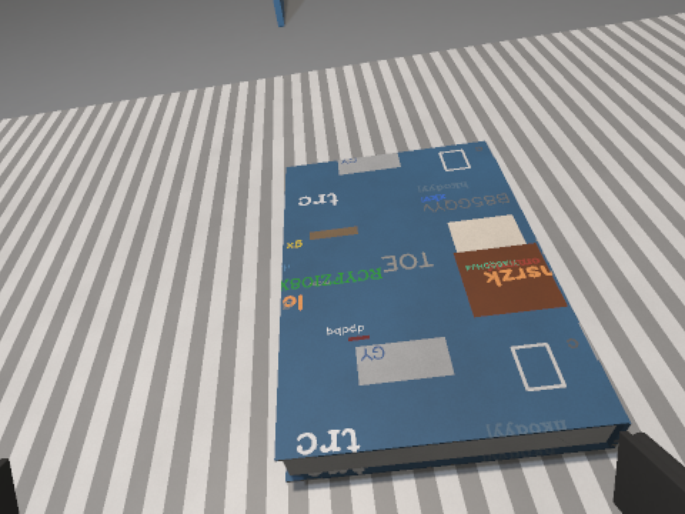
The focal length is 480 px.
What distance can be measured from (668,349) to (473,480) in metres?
0.098

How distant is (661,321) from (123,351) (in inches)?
9.35

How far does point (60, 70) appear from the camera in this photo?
2210 mm

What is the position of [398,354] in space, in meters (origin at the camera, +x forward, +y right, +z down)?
(0.182, 0.021, 0.037)

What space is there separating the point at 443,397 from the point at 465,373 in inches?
0.51

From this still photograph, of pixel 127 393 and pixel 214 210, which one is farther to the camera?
pixel 214 210

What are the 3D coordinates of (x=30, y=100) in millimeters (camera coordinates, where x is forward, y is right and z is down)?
(2008, -1313, -658)

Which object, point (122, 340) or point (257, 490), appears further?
point (122, 340)

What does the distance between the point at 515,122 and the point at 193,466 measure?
0.279 m

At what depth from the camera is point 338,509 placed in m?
0.164

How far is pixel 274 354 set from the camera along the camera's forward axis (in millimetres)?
212

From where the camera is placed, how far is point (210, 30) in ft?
7.719

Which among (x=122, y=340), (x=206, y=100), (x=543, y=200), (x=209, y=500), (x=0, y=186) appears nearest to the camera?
(x=209, y=500)

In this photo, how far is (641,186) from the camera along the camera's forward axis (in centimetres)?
26.2

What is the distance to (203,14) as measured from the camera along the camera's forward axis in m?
2.536

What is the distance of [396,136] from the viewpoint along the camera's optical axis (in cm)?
32.6

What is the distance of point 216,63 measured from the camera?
2.056m
